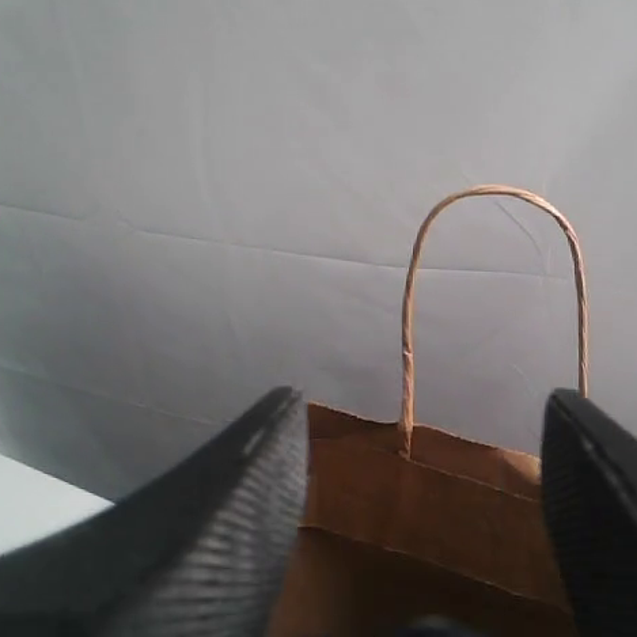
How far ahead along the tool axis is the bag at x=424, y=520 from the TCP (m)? 0.115
